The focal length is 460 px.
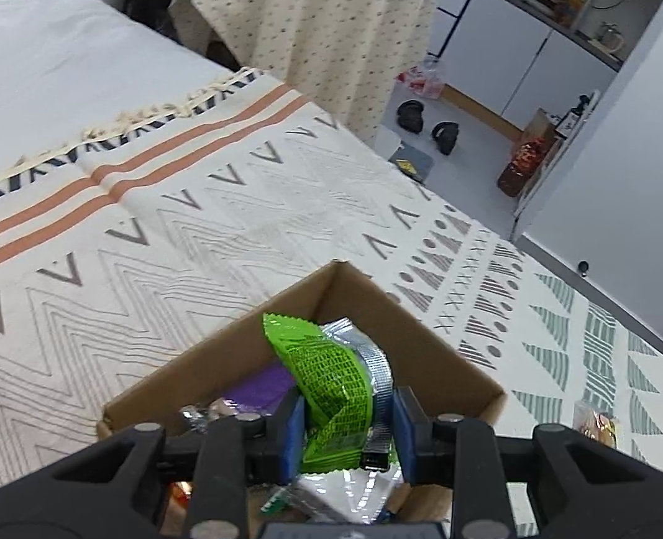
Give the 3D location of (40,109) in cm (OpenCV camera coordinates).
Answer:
(-37.9, -21.0, 48.9)

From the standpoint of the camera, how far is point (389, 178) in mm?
658

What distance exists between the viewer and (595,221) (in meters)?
1.44

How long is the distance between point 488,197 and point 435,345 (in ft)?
5.49

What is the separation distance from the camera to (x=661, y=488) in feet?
0.19

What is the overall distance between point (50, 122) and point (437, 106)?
2.24 meters

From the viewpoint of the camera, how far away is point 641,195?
130.1 centimetres

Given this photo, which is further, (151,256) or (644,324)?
(644,324)

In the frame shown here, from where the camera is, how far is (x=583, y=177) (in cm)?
138.7

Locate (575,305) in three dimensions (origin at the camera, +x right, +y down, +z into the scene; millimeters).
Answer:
(357, 51, 610)

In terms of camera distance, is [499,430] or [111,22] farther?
[111,22]

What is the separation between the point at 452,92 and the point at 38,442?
273.9 cm

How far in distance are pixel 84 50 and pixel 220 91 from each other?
0.28 m

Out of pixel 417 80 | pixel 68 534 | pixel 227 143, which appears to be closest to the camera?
pixel 68 534

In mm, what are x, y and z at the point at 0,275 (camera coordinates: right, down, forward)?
(-275, 2, 313)

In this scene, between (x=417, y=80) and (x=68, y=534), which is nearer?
(x=68, y=534)

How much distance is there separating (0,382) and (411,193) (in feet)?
1.84

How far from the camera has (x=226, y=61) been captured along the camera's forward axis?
1.03 meters

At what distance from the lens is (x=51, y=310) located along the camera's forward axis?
31.4 cm

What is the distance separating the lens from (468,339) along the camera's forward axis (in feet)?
1.53

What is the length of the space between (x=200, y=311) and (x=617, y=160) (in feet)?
4.78

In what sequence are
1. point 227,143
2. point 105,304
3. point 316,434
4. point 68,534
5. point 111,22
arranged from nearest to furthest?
point 68,534, point 316,434, point 105,304, point 227,143, point 111,22

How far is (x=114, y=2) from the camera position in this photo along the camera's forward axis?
4.110 ft
